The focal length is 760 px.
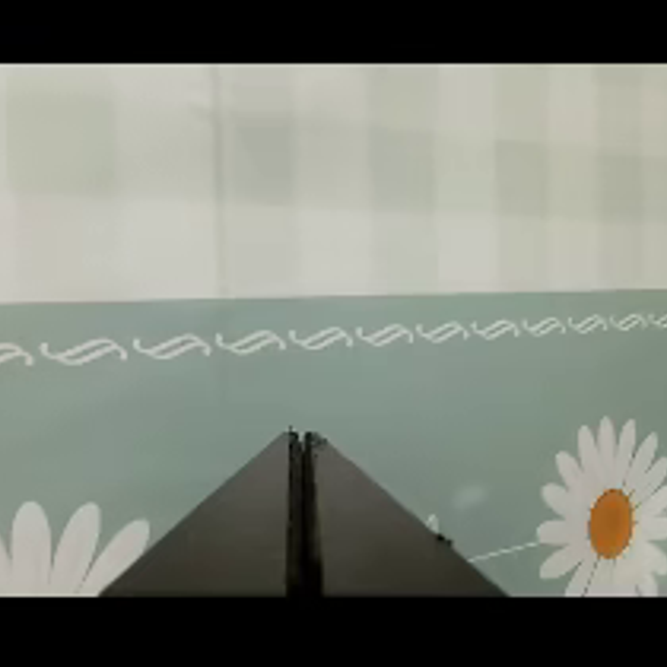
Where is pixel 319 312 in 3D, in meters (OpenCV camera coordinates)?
(-0.006, -0.009, 0.337)

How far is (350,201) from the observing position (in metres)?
0.35

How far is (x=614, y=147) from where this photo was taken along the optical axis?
1.450 feet

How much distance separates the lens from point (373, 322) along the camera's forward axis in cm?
35.3

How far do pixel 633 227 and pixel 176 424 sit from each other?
0.30 metres

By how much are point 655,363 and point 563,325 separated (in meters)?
0.08

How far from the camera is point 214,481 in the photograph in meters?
0.31

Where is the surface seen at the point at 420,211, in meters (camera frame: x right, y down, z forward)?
(0.042, -0.059, 0.368)

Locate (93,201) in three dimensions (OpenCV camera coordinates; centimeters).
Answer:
(-9.0, -5.0, 28.5)

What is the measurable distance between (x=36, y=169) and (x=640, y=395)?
35.1 centimetres

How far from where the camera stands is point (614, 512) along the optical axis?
0.44 metres

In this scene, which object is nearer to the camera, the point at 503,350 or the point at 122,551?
the point at 122,551

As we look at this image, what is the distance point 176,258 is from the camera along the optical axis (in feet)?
0.99

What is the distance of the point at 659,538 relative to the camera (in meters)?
0.46

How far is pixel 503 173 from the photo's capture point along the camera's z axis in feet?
1.30

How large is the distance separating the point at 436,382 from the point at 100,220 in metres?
0.18

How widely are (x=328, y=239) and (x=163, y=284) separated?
80mm

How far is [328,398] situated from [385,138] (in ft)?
0.41

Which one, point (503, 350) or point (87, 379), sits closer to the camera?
point (87, 379)

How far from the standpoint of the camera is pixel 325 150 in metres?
0.34
